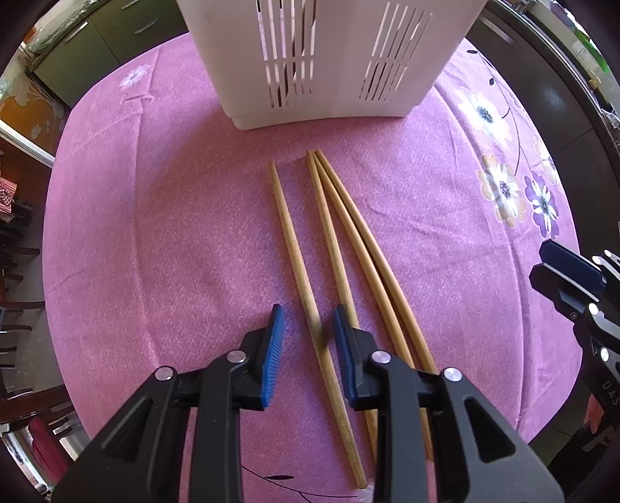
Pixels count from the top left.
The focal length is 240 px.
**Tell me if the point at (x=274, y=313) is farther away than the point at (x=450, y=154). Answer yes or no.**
No

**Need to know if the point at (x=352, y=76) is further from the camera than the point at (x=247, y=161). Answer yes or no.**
No

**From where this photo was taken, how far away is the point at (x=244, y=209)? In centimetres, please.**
13.7

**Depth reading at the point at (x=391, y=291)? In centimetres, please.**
13.0

